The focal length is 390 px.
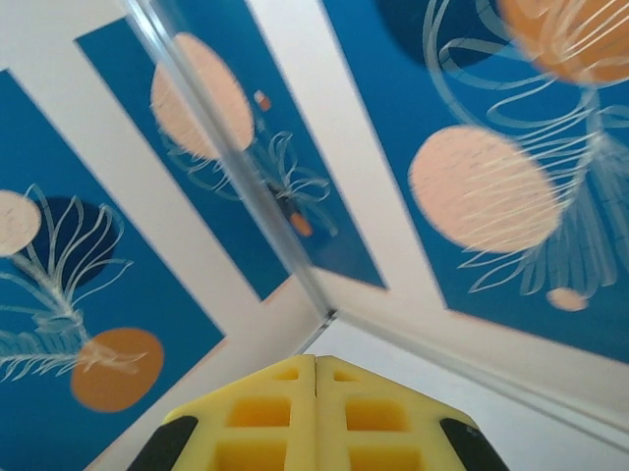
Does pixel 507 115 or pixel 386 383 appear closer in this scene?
pixel 386 383

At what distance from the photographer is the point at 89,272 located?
2.224 feet

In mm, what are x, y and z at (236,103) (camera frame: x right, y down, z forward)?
(-136, -236, 687)

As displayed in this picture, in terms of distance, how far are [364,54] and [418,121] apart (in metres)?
0.094

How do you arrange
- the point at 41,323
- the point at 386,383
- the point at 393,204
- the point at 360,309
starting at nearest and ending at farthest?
the point at 386,383
the point at 393,204
the point at 41,323
the point at 360,309

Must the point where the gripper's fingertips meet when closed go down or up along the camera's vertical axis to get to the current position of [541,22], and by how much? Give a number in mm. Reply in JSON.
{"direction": "up", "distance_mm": 194}

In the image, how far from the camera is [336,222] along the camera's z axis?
0.702 meters

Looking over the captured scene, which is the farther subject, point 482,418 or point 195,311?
point 195,311

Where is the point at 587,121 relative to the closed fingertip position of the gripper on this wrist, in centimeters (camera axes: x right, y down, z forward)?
(21.8, -12.5, 21.1)

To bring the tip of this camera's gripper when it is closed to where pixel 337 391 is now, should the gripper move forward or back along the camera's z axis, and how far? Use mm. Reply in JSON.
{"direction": "back", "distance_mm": 22}

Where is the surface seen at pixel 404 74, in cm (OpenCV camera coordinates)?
(9.5, -16.8, 40.0)

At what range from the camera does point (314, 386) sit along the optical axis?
0.074 metres

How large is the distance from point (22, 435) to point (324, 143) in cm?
69.2

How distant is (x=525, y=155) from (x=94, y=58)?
26.68 inches

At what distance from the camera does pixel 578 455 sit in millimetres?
493

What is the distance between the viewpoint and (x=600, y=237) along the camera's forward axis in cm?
36.0

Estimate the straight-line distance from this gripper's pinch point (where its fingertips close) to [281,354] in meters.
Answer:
0.891

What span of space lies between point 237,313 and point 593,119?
2.395 ft

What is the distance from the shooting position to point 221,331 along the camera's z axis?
842 mm

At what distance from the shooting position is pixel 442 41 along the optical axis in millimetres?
348

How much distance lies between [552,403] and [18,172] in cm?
88.7

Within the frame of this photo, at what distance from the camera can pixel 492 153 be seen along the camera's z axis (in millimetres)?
385

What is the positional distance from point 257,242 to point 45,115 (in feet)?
1.475

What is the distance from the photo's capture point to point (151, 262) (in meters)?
0.738

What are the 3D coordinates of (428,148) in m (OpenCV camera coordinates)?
(0.132, -0.099, 0.439)

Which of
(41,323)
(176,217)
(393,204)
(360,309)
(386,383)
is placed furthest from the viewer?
(360,309)

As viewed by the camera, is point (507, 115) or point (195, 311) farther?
point (195, 311)
